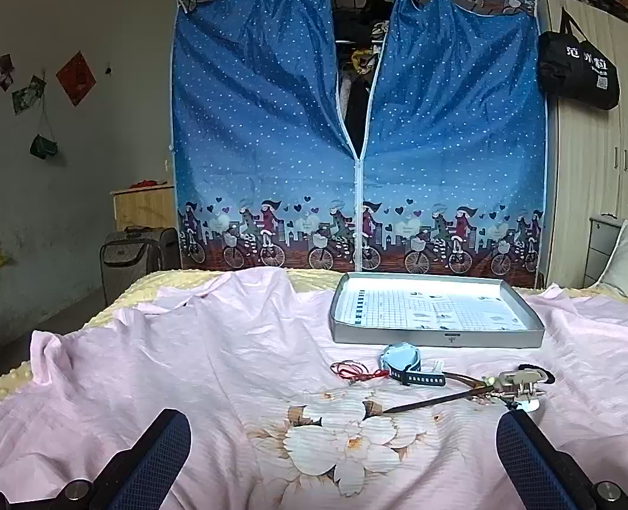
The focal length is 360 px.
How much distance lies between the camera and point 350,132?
1.308 m

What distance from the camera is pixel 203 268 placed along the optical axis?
1.491 m

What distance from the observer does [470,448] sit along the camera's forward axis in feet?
0.811

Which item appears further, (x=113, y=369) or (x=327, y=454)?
(x=113, y=369)

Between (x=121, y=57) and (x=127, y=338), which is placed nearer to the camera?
(x=127, y=338)

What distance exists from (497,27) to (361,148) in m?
0.772

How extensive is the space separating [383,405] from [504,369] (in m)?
0.232

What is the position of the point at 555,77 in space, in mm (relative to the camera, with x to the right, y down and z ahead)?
(899, -733, 1042)

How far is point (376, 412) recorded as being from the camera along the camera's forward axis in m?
0.300

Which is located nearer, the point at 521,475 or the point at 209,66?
the point at 521,475

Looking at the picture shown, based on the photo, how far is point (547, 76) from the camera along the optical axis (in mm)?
1074

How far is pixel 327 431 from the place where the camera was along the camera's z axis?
270mm

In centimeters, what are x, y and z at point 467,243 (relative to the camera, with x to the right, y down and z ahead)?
(57.9, -5.6, 128.8)

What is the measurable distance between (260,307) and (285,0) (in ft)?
4.229

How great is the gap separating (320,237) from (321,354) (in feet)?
3.002

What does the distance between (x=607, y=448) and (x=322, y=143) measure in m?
1.263

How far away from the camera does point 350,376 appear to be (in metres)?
0.443

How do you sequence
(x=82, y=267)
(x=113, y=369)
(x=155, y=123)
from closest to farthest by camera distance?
(x=113, y=369), (x=82, y=267), (x=155, y=123)

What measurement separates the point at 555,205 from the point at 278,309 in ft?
4.302

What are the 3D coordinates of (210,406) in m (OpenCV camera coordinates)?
(-0.097, 0.135, 0.298)

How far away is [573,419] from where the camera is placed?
0.279 metres

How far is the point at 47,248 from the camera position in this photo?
1.845m

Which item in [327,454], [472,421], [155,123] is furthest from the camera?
[155,123]
